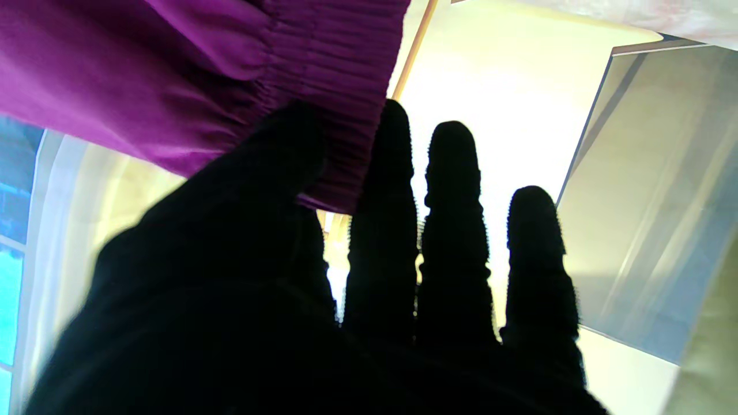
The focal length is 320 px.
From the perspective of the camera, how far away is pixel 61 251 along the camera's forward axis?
49.2cm

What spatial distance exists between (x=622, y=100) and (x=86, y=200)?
76.8cm

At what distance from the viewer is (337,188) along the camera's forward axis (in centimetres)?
11.1

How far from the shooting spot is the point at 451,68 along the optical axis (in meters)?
0.430

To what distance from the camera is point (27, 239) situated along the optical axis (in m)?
0.499

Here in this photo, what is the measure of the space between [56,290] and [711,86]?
956mm

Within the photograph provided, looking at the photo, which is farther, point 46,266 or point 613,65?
point 46,266

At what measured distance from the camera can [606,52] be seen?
0.375 metres

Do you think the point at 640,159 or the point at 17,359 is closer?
the point at 640,159

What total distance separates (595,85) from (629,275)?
0.257 m

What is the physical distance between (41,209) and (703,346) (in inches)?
39.05

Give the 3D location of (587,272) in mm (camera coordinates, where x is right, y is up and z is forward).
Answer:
(301, -98, 438)

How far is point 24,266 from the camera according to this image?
505 mm

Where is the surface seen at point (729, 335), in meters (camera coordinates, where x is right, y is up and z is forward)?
(0.472, -0.176, 0.404)

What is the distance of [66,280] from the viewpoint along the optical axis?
49.8 centimetres

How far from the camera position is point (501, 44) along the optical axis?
0.407 metres

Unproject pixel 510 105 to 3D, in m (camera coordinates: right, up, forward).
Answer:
(0.185, 0.130, 0.420)

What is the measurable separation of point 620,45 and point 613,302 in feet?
1.102

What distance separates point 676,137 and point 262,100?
49.0 centimetres

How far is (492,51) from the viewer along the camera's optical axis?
0.411m
